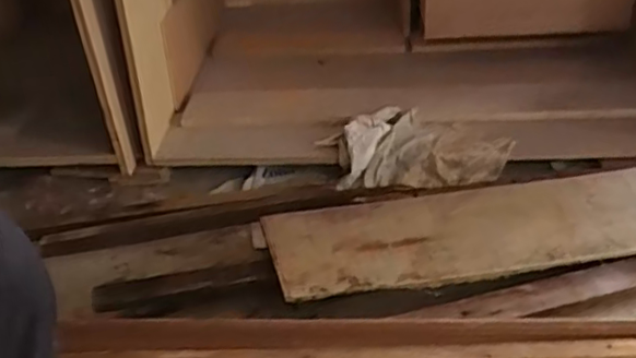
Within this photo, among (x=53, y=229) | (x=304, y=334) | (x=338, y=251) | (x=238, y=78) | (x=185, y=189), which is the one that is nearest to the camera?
(x=304, y=334)

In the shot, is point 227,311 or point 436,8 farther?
point 436,8

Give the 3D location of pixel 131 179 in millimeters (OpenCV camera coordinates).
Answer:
(-317, 1, 1125)

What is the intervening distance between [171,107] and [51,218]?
360 mm

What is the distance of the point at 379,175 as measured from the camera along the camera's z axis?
1086 millimetres

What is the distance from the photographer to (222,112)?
1200 millimetres

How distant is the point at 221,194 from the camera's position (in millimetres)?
1067

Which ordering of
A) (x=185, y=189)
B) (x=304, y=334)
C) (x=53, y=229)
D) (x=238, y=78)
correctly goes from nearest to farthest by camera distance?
(x=304, y=334), (x=53, y=229), (x=185, y=189), (x=238, y=78)

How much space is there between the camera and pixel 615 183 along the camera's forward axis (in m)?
0.955

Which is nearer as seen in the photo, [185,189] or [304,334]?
[304,334]

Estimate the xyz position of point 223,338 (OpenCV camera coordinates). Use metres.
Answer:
(-0.112, 0.190, 0.782)

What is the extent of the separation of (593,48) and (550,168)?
0.334 metres

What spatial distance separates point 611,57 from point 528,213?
0.522 meters

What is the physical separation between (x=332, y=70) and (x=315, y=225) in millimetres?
565

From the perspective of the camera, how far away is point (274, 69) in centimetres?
133.0

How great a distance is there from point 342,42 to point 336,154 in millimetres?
370

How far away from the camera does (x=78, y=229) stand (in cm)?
100.7

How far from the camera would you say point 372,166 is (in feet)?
3.545

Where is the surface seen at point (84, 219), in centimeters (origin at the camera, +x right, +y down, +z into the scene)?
(-36.1, 6.3, 102.1)

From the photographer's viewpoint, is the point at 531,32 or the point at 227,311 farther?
the point at 531,32

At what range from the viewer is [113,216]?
1.030 metres

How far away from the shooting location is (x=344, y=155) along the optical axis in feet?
3.638

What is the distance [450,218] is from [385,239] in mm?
99
